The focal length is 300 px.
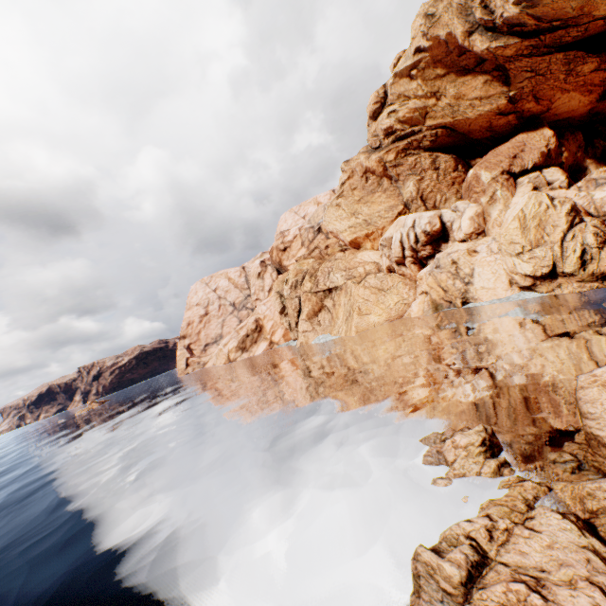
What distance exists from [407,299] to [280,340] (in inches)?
1227

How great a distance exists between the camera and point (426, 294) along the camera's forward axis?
3988cm

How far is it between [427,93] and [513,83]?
31.9 feet

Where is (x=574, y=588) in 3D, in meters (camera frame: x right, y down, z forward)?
(4.29, 4.51, 4.79)

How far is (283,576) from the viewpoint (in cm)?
795

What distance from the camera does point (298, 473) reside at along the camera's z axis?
1251cm

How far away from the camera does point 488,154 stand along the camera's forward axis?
3947 centimetres

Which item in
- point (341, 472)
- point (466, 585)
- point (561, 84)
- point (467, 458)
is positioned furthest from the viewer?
point (561, 84)

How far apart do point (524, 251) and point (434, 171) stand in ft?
73.5

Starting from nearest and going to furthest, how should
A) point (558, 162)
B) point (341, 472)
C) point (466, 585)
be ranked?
point (466, 585) → point (341, 472) → point (558, 162)

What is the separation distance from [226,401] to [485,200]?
3558cm

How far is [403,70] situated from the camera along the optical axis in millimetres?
37750

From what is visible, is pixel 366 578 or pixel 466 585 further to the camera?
pixel 366 578

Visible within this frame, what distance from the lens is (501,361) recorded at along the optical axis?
16.0 meters

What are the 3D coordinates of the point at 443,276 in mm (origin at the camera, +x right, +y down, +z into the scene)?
(16387, -3035, 35312)

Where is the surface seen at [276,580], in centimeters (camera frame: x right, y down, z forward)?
(-68, 723, 788)

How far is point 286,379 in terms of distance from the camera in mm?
31047

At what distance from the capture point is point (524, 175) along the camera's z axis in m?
32.7

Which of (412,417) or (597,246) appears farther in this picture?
(597,246)

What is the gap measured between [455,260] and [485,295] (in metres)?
5.07

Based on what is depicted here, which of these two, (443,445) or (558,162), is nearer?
(443,445)

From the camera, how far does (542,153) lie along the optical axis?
106ft

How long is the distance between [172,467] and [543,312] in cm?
2677
